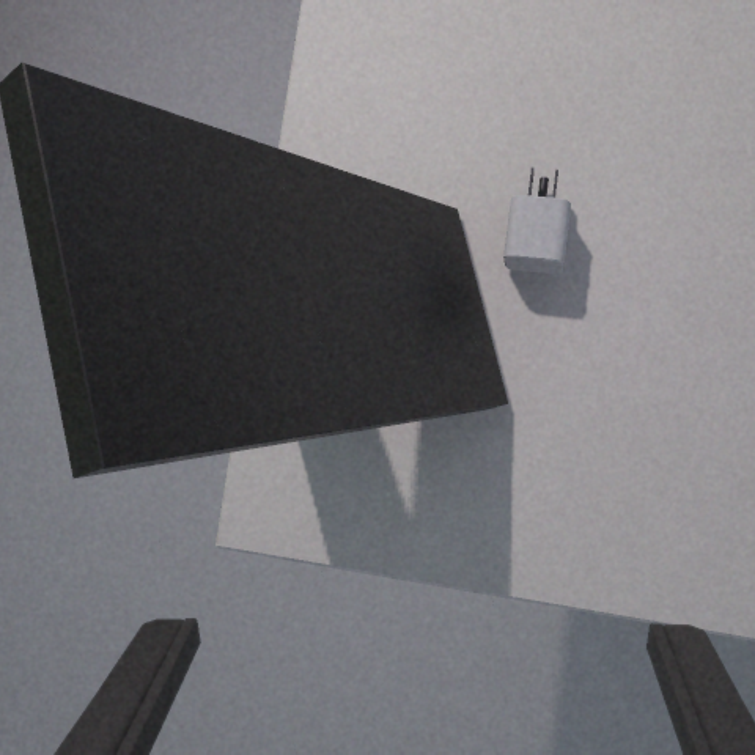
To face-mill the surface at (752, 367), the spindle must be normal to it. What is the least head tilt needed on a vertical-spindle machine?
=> 0°.
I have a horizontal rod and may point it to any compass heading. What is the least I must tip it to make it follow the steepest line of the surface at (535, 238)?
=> 0°.
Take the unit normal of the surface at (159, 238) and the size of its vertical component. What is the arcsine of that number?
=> 25°.
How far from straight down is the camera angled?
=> 13°.
